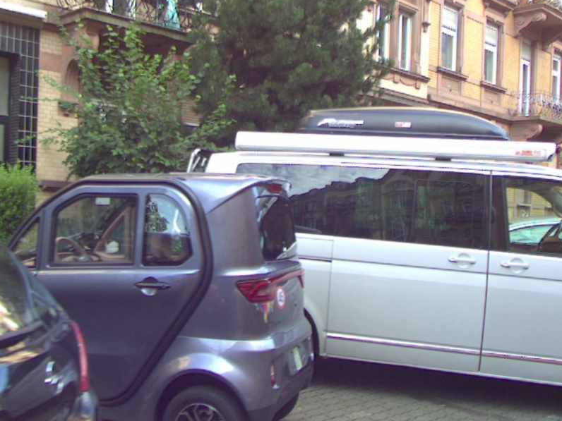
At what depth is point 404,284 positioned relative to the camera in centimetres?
570

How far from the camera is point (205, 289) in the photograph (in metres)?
3.87

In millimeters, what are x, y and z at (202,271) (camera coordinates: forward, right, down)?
(3831, -436, 321)

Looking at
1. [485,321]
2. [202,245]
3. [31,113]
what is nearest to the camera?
[202,245]

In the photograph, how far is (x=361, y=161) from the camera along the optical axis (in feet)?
19.4

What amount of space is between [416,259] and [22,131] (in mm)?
8182

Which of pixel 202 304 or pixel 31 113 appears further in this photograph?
pixel 31 113

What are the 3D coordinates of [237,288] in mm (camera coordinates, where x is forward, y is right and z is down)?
(3843, -243, 411)

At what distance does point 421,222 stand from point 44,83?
8396 millimetres

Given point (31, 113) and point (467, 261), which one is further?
point (31, 113)

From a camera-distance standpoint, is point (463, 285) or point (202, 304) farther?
point (463, 285)

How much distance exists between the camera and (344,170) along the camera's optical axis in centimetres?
596

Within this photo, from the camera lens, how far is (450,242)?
18.7 feet

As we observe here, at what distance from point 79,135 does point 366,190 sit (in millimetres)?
5891

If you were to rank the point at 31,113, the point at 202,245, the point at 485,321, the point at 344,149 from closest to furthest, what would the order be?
the point at 202,245 → the point at 485,321 → the point at 344,149 → the point at 31,113

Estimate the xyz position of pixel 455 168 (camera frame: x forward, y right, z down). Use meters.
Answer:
(5.76, 1.35, -0.31)

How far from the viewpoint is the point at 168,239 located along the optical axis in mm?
4288

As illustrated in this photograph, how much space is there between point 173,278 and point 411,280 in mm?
2476

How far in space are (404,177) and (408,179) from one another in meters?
0.04

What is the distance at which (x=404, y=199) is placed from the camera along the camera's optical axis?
19.0ft

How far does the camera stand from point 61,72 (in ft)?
39.9

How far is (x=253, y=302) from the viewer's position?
3.84 meters

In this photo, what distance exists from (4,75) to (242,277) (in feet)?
30.9
